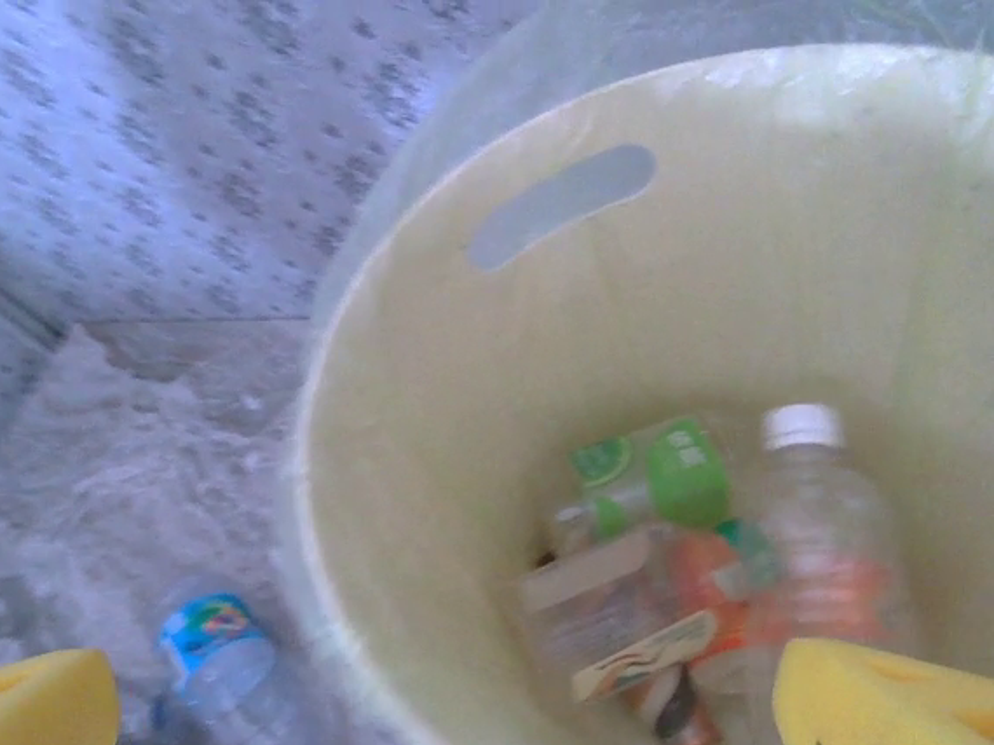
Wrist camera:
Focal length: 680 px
If someone looks at this photo as it is, which side, right or left, should they search for the blue-labelled bottle at (227, 655)?
left
From the camera's view, the green-labelled bottle at (672, 471) is on which side of the blue-labelled bottle at (227, 655): right or left?
right
Cropping away the lower part of the picture bit by bit, which of the blue-labelled bottle at (227, 655) or the green-labelled bottle at (672, 471) is the last to remain?
the green-labelled bottle
